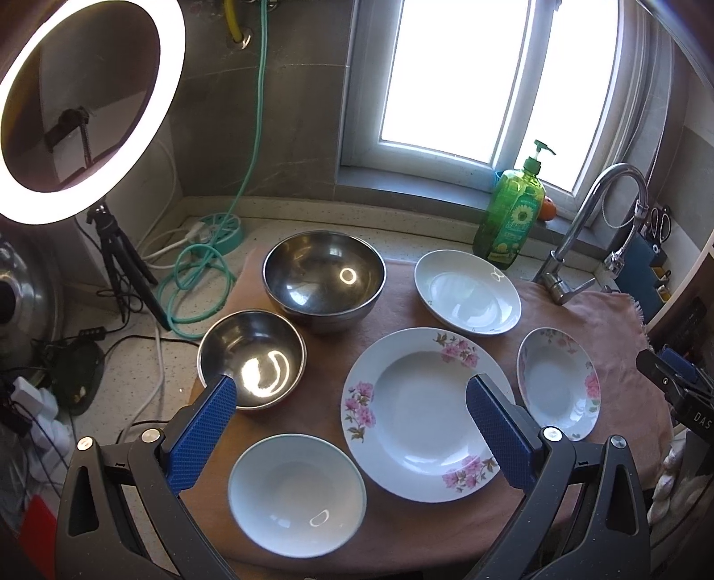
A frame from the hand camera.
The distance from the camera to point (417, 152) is 22 inches.
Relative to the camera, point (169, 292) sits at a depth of 15 inches.
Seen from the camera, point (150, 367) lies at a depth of 12 inches.
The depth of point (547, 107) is 17 inches.
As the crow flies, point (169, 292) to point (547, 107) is 37 inches.
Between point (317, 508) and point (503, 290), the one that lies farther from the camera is point (503, 290).
